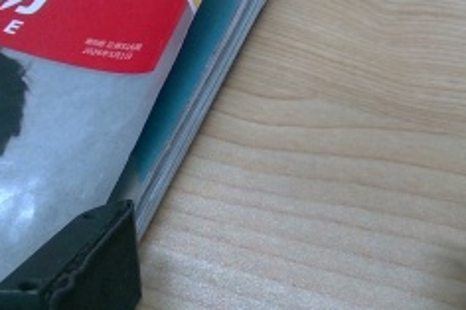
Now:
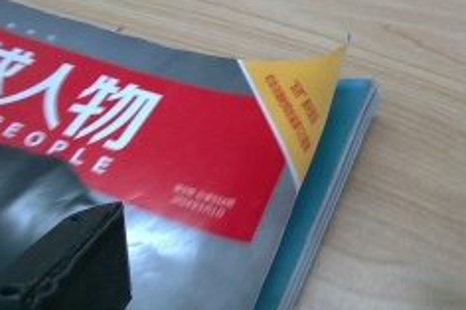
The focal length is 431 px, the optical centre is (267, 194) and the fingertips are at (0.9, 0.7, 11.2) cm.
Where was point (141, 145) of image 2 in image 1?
[52, 9]
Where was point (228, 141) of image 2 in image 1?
[138, 3]
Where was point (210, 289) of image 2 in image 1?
[116, 114]
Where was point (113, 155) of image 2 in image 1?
[25, 18]
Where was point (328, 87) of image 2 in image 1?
out of view
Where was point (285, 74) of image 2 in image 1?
out of view
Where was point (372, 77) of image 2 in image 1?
out of view
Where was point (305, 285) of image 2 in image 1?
[209, 119]
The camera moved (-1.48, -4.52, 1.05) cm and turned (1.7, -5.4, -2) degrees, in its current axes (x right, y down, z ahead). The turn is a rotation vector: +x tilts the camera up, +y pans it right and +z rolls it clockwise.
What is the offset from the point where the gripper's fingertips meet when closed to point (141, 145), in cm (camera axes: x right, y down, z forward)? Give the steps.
Same point in image 1: (52, 9)
Lens distortion: small
Corrected for the turn = (52, 9) rotated by (-1.7, 5.4, 2) degrees = (109, 25)
Parallax in y = 25 − 145 = -120 px
Pixels from centre = 25 − 194 = -169 px
Depth = (focal length × move down − pixels from centre × move ahead) / parallax = (431 × (-4.52) − (-169) × 1.05) / (-120) = (-1948.12 − (-177.45)) / (-120) = -1770.67 / (-120) = 14.8 cm
Right of the camera = (x − centre x) × depth / focal length = (141 − 267) × 14.8 / 431 = -4.3 cm
Down from the camera = (y − centre y) × depth / focal length = (145 − 194) × 14.8 / 431 = -1.7 cm
From the fingertips = (right, down, depth) − fingertips = (-4.3, -1.7, 14.8) − (0.9, 0.7, 11.2) = (-5.2, -2.4, 3.6) cm
Is that point where the fingertips would close? no
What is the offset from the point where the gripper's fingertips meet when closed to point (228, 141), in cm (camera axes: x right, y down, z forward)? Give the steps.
Same point in image 1: (138, 3)
Lens distortion: small
Corrected for the turn = (138, 3) rotated by (-1.7, 5.4, 2) degrees = (189, 19)
Parallax in y = 19 − 141 = -122 px
Pixels from centre = 19 − 194 = -175 px
Depth = (focal length × move down − pixels from centre × move ahead) / parallax = (431 × (-4.52) − (-175) × 1.05) / (-122) = (-1948.12 − (-183.75)) / (-122) = -1764.37 / (-122) = 14.5 cm
Right of the camera = (x − centre x) × depth / focal length = (228 − 267) × 14.5 / 431 = -1.3 cm
Down from the camera = (y − centre y) × depth / focal length = (141 − 194) × 14.5 / 431 = -1.8 cm
From the fingertips = (right, down, depth) − fingertips = (-1.3, -1.8, 14.5) − (0.9, 0.7, 11.2) = (-2.2, -2.5, 3.3) cm
Is that point where the fingertips would close? no
